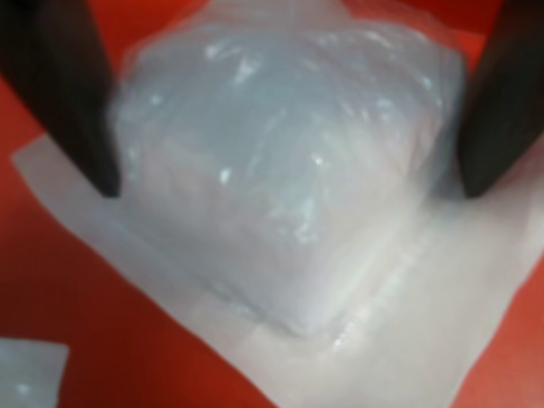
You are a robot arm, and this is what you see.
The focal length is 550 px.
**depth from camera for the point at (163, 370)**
86 millimeters

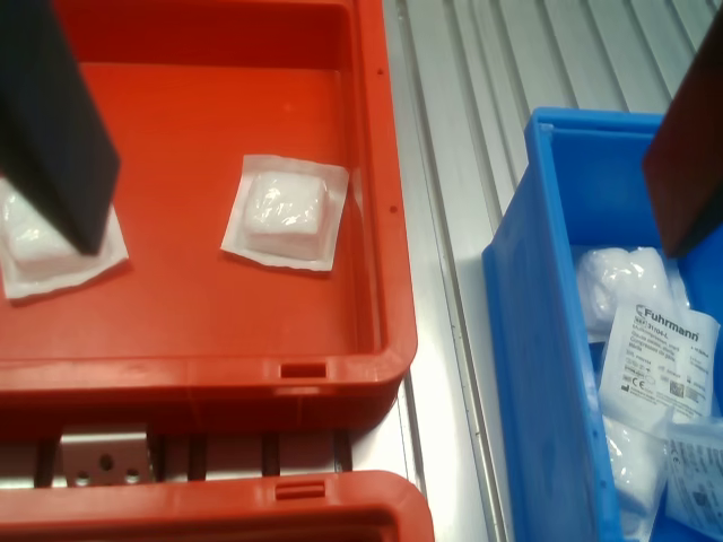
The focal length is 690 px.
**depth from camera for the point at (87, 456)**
340 millimeters

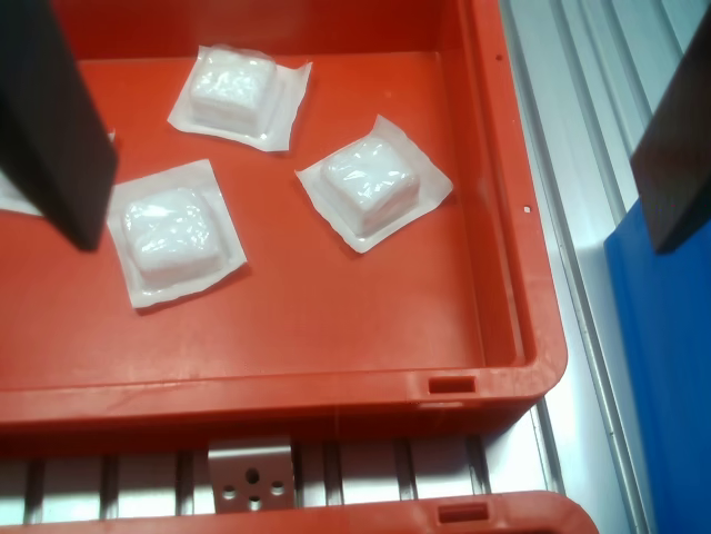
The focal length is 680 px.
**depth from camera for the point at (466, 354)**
399 millimeters

